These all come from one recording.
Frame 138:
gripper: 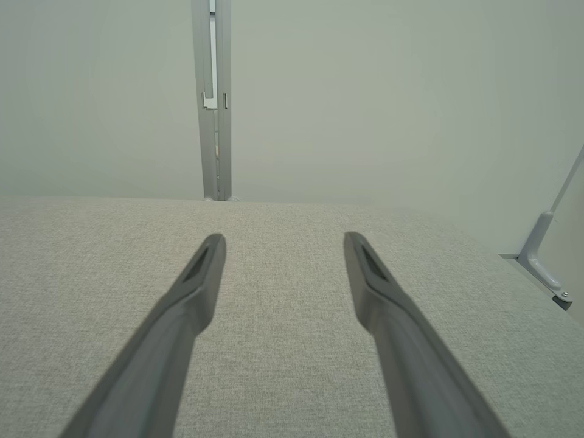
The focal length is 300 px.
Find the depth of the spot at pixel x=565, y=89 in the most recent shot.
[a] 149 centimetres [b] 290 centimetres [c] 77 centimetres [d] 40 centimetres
c
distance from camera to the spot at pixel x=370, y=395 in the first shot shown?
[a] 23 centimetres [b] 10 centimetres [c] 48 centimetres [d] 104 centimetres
a
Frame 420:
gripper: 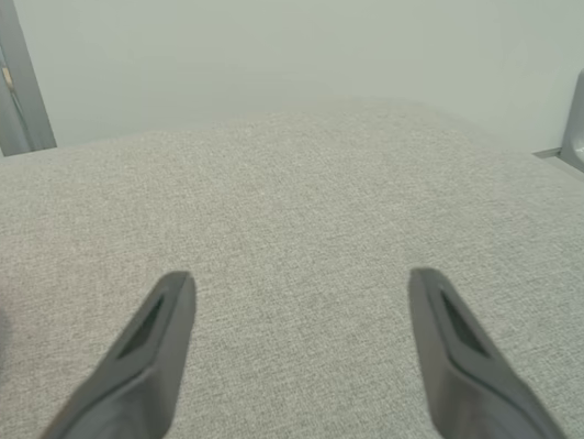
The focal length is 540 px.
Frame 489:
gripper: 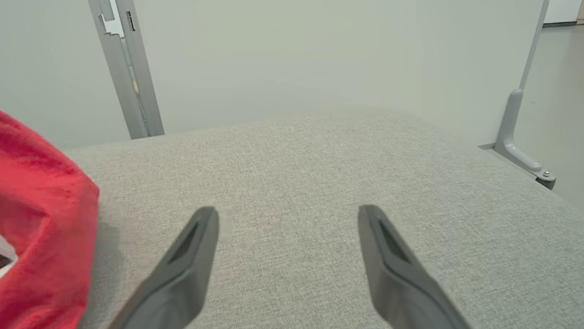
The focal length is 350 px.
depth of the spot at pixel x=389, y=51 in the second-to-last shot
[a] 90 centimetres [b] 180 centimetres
a
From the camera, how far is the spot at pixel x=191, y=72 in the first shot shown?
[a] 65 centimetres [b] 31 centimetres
a
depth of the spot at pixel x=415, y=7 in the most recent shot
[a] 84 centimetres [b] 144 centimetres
a
